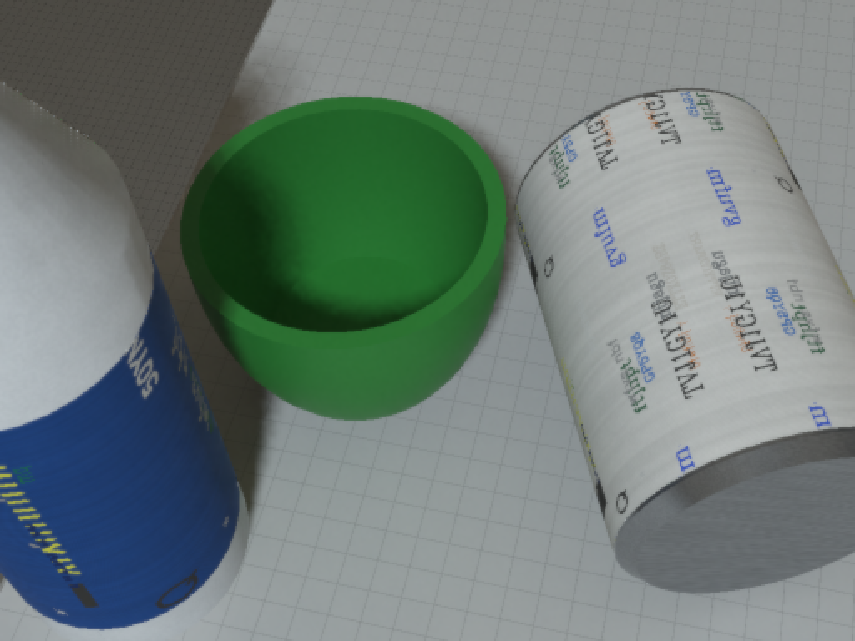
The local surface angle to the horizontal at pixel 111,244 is 64 deg.
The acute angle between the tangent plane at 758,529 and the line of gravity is 0 deg.
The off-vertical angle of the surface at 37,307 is 26 deg.
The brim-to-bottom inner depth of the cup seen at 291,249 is 2.0 inches.
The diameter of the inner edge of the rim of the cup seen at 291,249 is 2.9 inches.
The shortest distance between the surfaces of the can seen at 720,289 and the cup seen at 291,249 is 0.3 inches.
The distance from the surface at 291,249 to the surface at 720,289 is 5.3 inches.
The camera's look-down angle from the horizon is 55 deg.
